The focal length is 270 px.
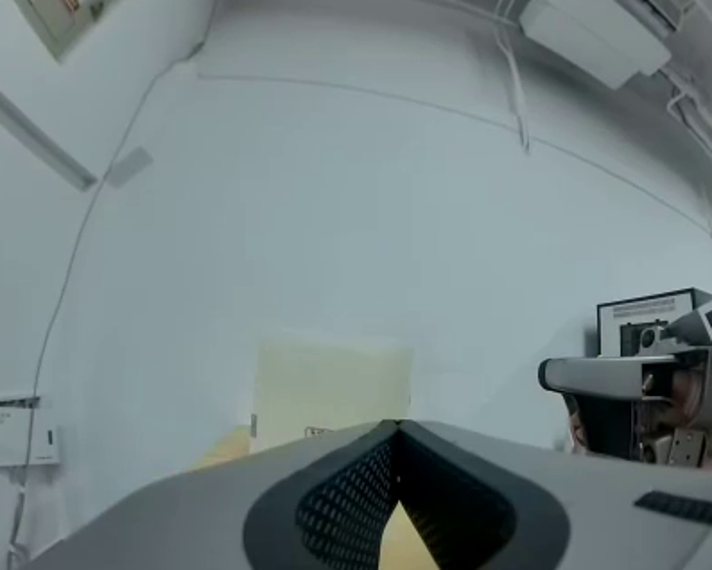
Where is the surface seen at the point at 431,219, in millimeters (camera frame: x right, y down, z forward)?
(277, -248, 968)

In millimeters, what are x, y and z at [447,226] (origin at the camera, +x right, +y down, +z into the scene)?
(341, -223, 967)

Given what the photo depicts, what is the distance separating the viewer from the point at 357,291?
35.21 inches

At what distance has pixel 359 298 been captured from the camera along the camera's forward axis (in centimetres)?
89.0

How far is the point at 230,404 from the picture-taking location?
0.792 meters

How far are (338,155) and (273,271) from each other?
1.655 feet

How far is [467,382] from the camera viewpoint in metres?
0.853

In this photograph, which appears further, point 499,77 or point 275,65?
point 499,77

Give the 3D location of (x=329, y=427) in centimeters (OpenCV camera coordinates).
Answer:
(-4.3, 20.3, 36.5)

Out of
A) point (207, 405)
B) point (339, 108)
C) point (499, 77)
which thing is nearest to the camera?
point (207, 405)

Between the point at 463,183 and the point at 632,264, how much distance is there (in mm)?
1126

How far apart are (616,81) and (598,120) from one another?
1.110ft

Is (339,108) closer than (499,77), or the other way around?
(339,108)

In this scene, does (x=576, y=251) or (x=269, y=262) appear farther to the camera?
(x=576, y=251)

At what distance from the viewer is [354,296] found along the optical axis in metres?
0.891

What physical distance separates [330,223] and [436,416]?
756 millimetres

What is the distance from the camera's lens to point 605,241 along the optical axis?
1.041 m

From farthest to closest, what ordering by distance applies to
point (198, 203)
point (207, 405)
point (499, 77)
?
point (499, 77) → point (198, 203) → point (207, 405)

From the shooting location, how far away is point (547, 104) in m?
1.210

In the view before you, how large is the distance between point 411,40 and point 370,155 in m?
0.904

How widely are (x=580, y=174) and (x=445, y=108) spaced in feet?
2.750

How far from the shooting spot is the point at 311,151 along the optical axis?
3.233 ft

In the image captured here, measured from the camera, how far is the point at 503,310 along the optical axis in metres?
0.916
